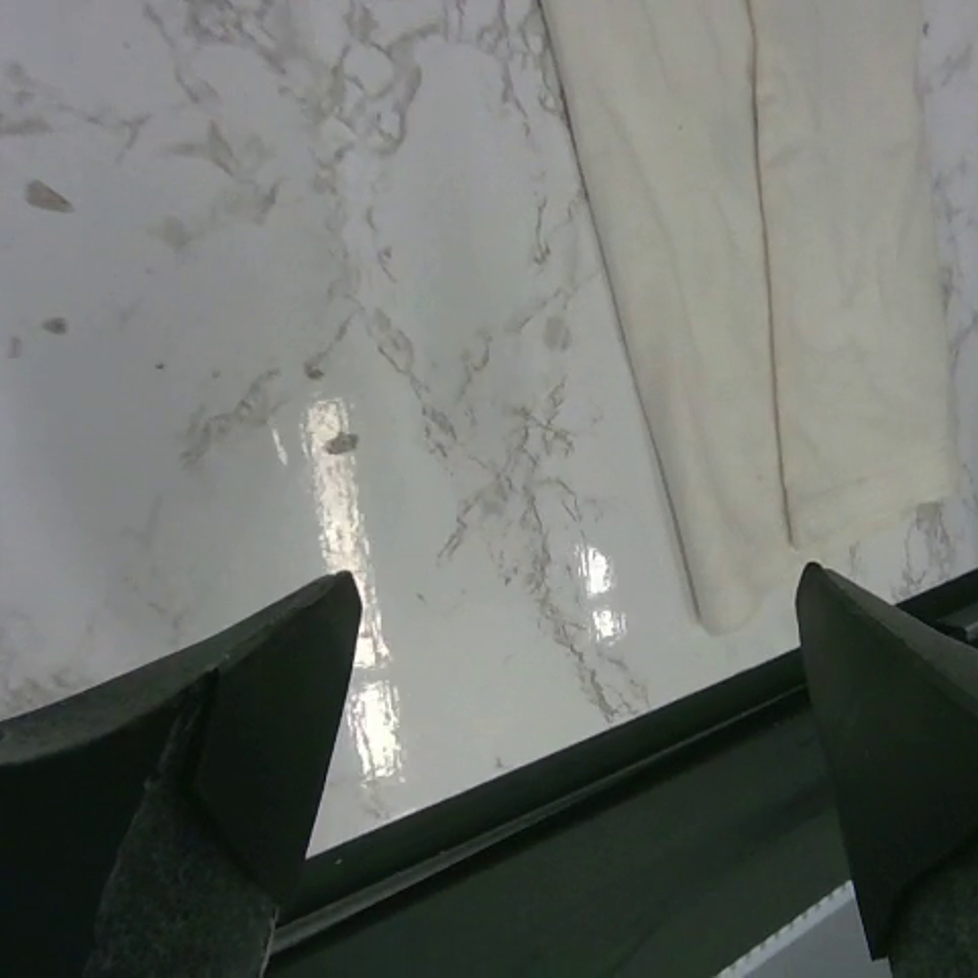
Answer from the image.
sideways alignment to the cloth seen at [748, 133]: 77 mm right.
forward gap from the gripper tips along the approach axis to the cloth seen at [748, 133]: 267 mm.
